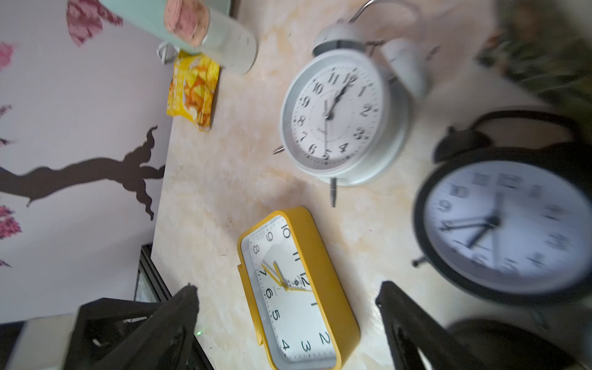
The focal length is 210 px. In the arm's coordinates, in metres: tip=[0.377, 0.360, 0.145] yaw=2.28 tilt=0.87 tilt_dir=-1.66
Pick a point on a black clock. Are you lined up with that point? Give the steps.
Black clock: pixel (503, 224)
Where the gripper would land if it went straight down: (377, 250)
Error right in the picture ≈ 0.081 m
Error up in the picture ≈ 0.029 m
Picture right, in the arm's axes = (cos(yaw), sin(yaw)) = (cos(2.28), sin(2.28)) = (-0.651, 0.759)
Picture up, in the arm's axes = (-sin(yaw), cos(yaw)) = (-0.759, -0.651)
Move = error right × picture right + error up × picture up = 0.081 × (-0.651, 0.759) + 0.029 × (-0.759, -0.651) = (-0.075, 0.043) m
Goal = tip + move = (0.377, 0.360) + (-0.075, 0.043) = (0.302, 0.403) m
Distance to move = √((-0.075)² + 0.043²) = 0.086 m
Lined up (within 0.02 m)? 0.086 ≥ 0.02, so no
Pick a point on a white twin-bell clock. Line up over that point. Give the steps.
White twin-bell clock: pixel (339, 115)
Where the gripper would land if it went straight down: (377, 250)
Error right in the picture ≈ -0.013 m
Error up in the picture ≈ 0.110 m
Picture right, in the arm's axes = (cos(yaw), sin(yaw)) = (cos(2.28), sin(2.28)) = (-0.651, 0.759)
Picture up, in the arm's axes = (-sin(yaw), cos(yaw)) = (-0.759, -0.651)
Move = error right × picture right + error up × picture up = -0.013 × (-0.651, 0.759) + 0.110 × (-0.759, -0.651) = (-0.075, -0.081) m
Goal = tip + move = (0.377, 0.360) + (-0.075, -0.081) = (0.302, 0.279) m
Distance to move = √((-0.075)² + (-0.081)²) = 0.110 m
Lined up before the move (within 0.02 m)? 0.110 ≥ 0.02, so no
